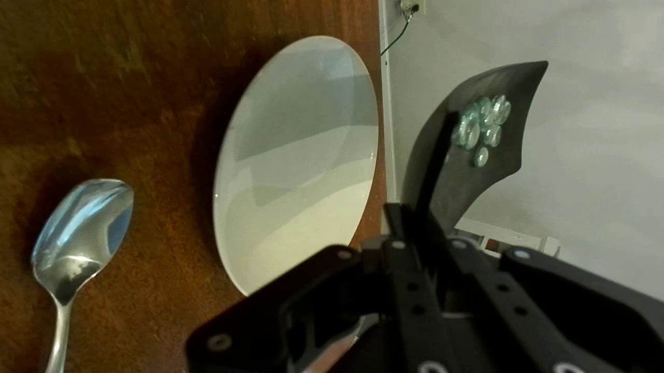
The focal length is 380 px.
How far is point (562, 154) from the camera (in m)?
1.740
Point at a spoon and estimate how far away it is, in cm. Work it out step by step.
Position in the image: (83, 233)
Opposite edges: (31, 253), (89, 279)
Span in the image = √((89 - 31)² + (279 - 253)²) = 64 px
Physical span ≈ 3.1 cm
Depth = focal length × physical span / span in the image = 380 × 3.1 / 64 = 18.4 cm
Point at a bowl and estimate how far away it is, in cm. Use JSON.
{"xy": [301, 156], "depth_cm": 33.2}
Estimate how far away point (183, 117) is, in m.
0.229
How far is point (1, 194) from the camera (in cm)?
16.3
